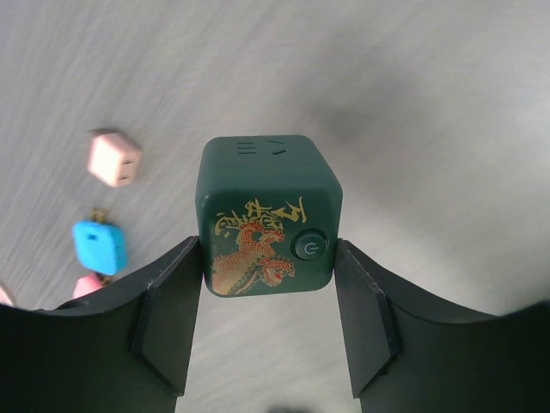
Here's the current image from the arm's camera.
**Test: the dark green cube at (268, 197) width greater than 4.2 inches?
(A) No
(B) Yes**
(A) No

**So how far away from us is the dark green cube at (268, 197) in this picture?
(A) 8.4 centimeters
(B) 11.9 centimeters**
(B) 11.9 centimeters

